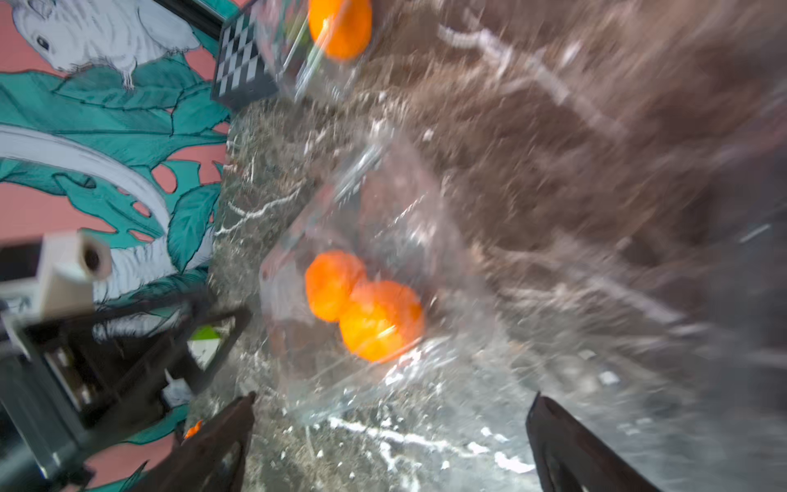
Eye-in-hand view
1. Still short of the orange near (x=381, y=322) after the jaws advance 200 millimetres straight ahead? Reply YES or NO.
NO
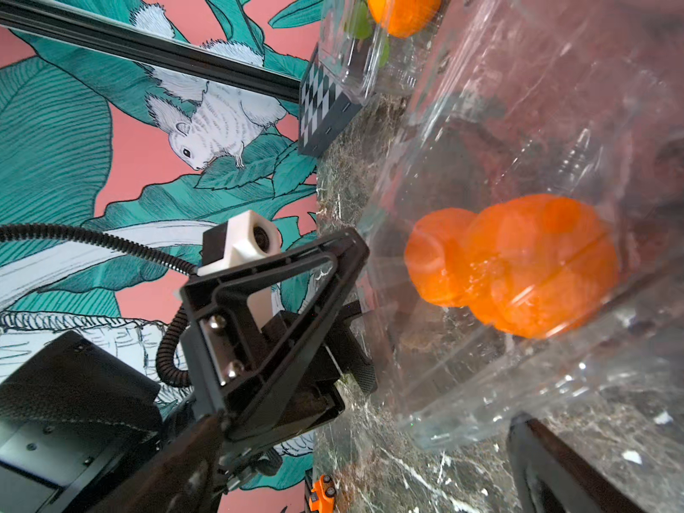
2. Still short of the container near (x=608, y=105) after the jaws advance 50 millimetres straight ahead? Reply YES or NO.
YES
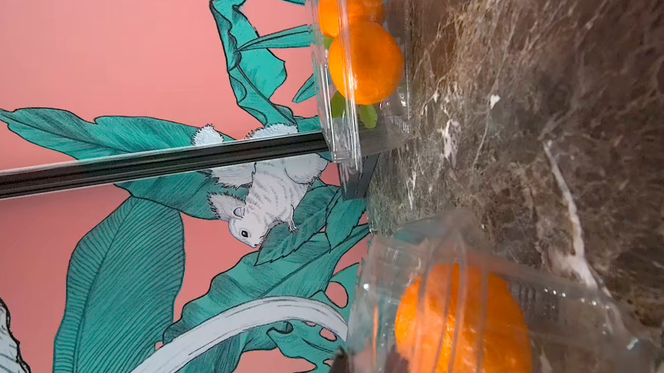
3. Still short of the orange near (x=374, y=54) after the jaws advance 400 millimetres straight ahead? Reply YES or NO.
NO
